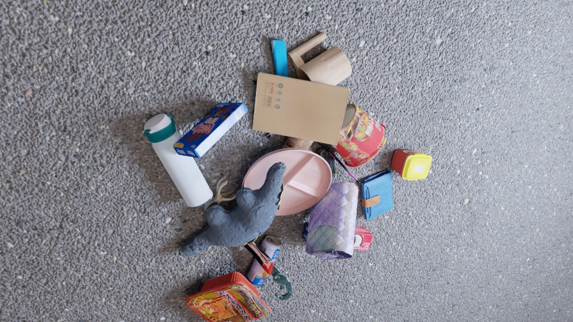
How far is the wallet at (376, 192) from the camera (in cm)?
120.3
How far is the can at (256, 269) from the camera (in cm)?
112.6
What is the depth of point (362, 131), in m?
0.978
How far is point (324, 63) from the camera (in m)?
0.916
